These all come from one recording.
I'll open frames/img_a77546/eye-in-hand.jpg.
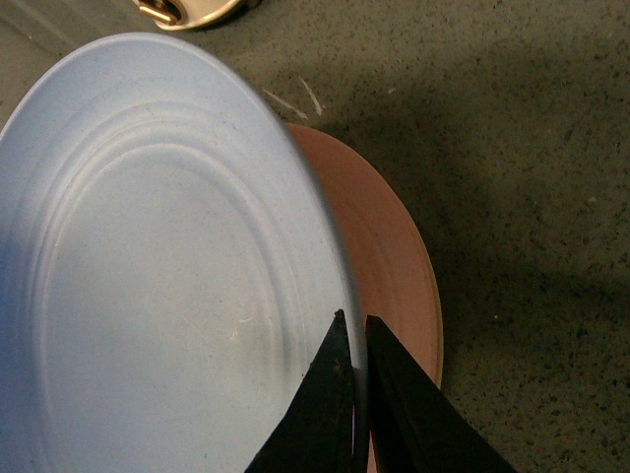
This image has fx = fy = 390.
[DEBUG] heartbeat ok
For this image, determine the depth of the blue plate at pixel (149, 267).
15.1 cm

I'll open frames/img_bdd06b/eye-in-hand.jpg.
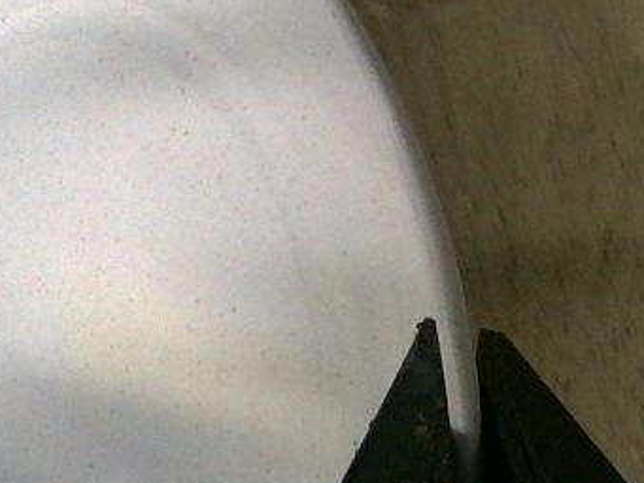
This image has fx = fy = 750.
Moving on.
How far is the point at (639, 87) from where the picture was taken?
26.6 cm

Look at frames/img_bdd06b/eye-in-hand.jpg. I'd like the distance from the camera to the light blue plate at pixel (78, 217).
15.1 cm

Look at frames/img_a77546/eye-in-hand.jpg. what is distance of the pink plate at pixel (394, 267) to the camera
16.2 cm

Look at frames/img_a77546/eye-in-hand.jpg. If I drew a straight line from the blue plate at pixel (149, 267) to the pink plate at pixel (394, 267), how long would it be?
9.7 cm

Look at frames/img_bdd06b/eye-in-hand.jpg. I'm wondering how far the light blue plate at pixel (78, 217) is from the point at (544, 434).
10.5 cm

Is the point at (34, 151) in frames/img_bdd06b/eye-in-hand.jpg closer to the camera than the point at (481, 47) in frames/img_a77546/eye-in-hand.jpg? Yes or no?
yes

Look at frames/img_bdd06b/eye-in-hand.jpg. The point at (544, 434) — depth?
7.8 cm

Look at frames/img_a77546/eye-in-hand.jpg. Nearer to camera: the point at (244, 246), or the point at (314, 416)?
the point at (314, 416)

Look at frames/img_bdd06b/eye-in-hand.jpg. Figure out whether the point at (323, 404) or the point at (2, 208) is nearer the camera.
the point at (323, 404)

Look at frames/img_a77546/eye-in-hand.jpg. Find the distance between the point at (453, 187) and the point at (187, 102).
12.7 cm

